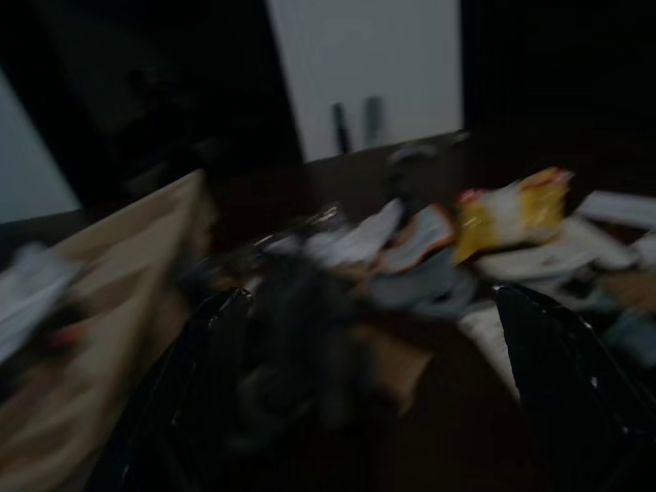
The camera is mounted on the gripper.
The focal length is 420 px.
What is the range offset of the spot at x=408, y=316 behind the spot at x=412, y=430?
about 9.3 cm

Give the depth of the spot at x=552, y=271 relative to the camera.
about 35.8 cm

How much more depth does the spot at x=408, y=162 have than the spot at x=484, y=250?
about 28.4 cm

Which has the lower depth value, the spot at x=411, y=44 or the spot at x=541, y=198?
the spot at x=541, y=198

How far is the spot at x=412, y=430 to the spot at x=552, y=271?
about 18.7 cm

